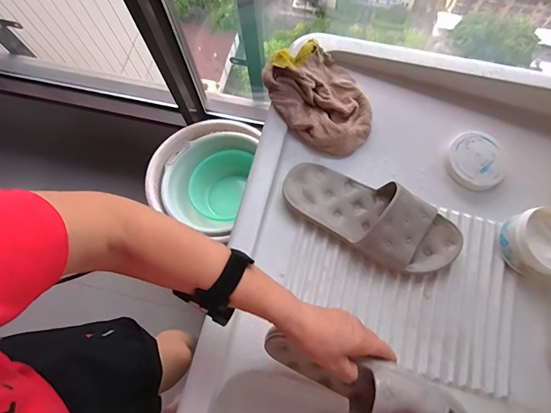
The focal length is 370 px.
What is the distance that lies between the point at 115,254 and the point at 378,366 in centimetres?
31.6

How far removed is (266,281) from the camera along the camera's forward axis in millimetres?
381

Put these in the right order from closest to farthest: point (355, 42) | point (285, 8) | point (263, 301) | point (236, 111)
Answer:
1. point (263, 301)
2. point (355, 42)
3. point (285, 8)
4. point (236, 111)

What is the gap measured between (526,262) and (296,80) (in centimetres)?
43.8

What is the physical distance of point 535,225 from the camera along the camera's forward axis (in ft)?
1.857

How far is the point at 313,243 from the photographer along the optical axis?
55.8 cm

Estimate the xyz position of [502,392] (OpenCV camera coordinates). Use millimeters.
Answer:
(314, 258, 513)

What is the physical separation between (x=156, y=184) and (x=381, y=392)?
0.829 meters

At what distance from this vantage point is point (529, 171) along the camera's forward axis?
59.8 cm

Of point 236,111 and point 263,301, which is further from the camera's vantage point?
point 236,111

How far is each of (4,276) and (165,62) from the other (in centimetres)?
94.0

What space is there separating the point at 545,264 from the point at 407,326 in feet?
0.693

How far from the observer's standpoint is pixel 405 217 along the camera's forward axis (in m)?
0.505

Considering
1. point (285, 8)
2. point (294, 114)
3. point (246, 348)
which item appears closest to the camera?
point (246, 348)

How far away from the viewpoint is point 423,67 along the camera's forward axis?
2.080 feet

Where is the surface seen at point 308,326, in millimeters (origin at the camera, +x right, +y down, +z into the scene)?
(34, 123, 379)

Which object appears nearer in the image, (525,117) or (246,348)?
(246,348)

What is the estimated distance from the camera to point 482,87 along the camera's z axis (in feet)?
2.024

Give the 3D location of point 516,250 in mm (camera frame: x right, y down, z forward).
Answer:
(350, 65, 539)

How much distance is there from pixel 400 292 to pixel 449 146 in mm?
253

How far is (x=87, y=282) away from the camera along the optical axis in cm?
118.9

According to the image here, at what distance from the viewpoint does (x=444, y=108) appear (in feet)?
2.049

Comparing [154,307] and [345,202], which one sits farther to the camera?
[154,307]
